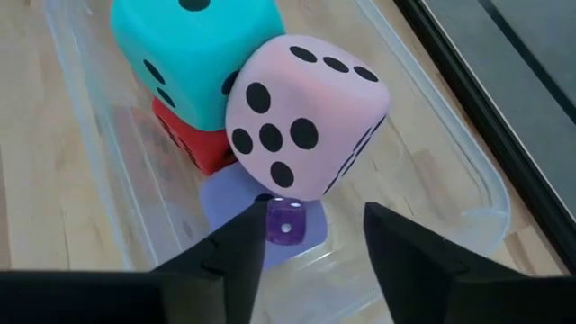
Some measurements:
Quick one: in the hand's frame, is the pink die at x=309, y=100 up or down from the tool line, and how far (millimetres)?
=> up: 33
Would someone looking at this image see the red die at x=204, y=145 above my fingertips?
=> yes
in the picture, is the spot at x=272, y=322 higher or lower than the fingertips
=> lower
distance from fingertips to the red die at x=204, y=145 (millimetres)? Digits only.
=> 138
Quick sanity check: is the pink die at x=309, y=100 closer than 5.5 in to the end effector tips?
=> yes
